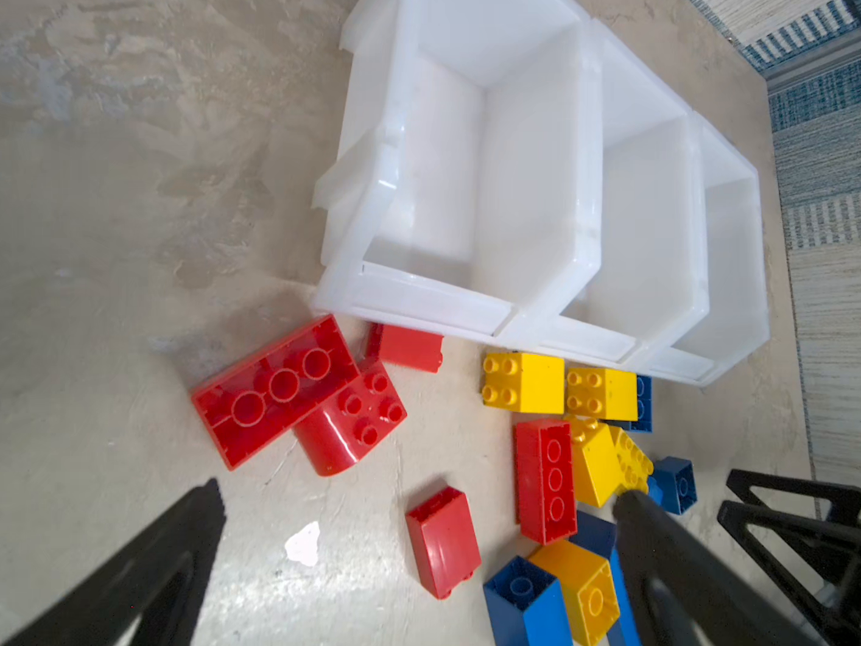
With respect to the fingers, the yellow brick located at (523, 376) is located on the right.
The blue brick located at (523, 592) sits 19.6 cm from the gripper's fingertips.
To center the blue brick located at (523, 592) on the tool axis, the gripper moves 5.8 cm right and 17.2 cm down.
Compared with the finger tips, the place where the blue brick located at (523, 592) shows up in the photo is lower.
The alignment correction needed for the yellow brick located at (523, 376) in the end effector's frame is 5.7 cm right and 6.3 cm down.
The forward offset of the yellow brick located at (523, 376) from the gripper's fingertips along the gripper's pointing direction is 12.4 cm.
